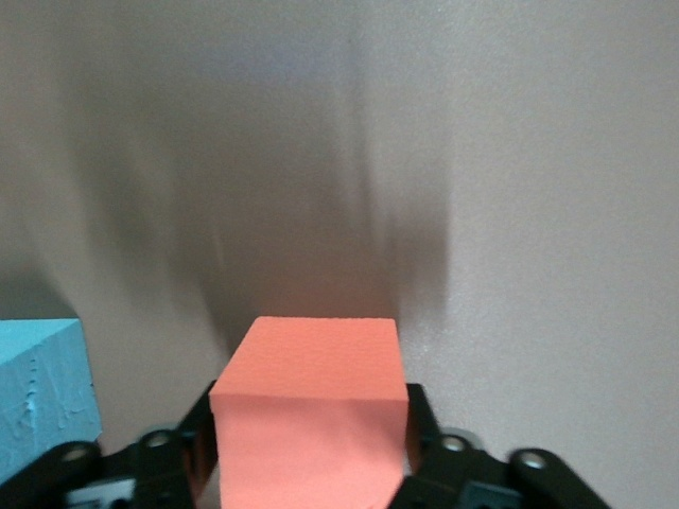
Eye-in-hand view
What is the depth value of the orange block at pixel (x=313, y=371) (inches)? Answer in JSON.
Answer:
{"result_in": 5.3}
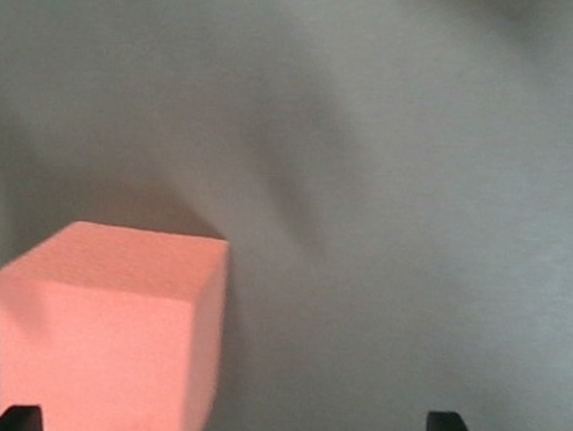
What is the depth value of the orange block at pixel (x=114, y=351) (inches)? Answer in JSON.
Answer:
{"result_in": 7.5}
